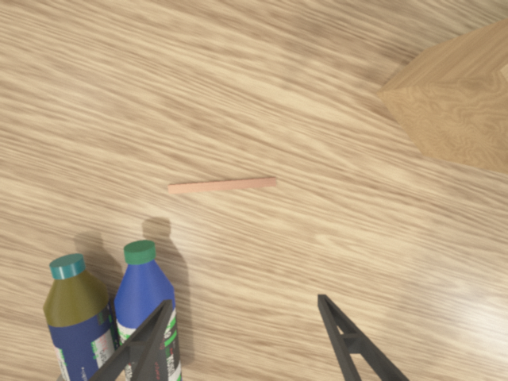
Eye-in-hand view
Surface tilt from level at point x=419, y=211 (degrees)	0°
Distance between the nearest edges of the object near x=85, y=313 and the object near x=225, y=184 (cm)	11 centimeters
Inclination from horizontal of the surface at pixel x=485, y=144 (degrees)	90°
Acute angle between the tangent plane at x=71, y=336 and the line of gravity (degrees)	78°
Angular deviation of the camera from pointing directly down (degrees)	14°
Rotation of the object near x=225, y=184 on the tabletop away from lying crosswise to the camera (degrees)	4°
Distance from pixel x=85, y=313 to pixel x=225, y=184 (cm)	19 centimeters
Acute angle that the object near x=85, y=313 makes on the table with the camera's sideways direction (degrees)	86°
